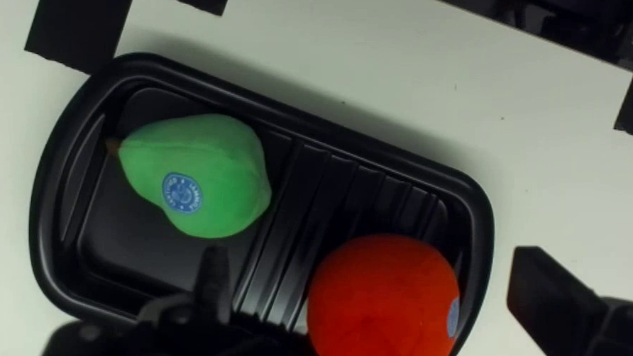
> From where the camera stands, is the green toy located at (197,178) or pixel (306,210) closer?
the green toy located at (197,178)
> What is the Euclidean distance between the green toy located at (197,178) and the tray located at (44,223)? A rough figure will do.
approx. 4 inches
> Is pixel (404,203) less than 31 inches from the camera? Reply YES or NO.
YES
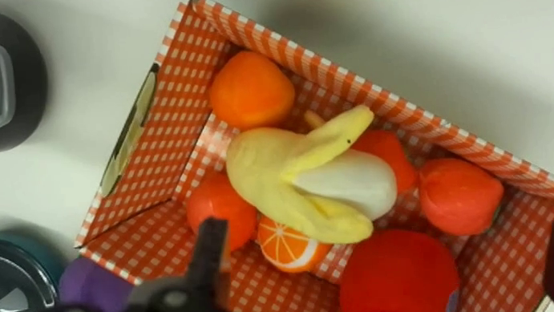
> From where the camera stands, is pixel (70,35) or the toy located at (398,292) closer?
the toy located at (398,292)
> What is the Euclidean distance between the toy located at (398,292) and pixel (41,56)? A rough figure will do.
approx. 12 inches
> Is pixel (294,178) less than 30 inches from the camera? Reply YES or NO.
YES
